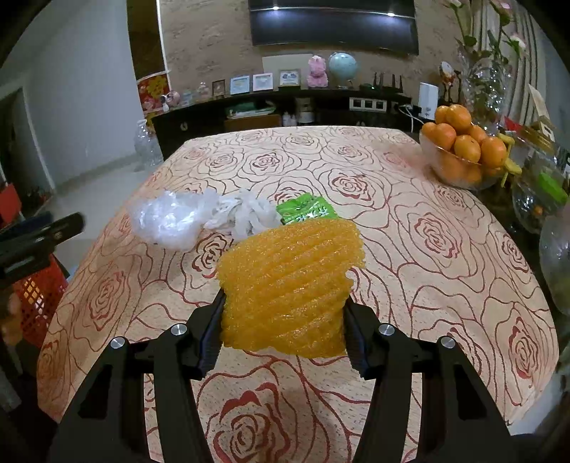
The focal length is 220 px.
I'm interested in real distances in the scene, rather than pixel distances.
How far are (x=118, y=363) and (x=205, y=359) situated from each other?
0.033 metres

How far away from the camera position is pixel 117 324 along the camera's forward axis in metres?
0.161

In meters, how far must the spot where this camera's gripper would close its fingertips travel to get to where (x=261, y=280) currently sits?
0.041

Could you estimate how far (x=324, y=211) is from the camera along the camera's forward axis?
229mm

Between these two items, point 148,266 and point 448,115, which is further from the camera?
point 448,115

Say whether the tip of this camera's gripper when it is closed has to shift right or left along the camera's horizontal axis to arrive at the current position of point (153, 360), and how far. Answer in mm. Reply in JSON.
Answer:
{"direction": "left", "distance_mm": 49}

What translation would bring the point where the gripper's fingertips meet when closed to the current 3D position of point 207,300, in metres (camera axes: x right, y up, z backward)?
(-0.070, -0.023, -0.055)

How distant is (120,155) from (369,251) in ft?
8.364

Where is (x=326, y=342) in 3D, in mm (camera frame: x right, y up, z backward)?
(18, -46, -84)

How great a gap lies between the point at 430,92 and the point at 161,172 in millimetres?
1449

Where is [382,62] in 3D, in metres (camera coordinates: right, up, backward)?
(0.751, 1.313, -1.160)

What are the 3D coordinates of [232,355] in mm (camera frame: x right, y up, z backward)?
(-39, -92, -145)

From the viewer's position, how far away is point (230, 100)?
113.0cm

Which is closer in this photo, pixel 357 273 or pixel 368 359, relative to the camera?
pixel 368 359

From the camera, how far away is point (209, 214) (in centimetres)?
21.6

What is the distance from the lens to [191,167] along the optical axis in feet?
1.367

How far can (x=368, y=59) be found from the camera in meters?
1.163

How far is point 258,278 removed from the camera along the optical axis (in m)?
0.095

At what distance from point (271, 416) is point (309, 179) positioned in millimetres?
305

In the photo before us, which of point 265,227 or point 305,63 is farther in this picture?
point 305,63

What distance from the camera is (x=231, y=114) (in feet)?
4.053

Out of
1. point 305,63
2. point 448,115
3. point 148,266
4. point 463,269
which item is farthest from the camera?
point 305,63

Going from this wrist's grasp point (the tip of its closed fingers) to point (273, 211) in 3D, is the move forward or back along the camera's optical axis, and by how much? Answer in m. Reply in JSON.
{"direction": "forward", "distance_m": 0.089}

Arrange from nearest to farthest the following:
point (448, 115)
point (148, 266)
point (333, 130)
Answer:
point (148, 266) → point (448, 115) → point (333, 130)

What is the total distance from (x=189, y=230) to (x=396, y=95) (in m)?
1.393

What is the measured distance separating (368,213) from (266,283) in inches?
8.10

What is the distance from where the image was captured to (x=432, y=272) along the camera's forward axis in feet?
0.597
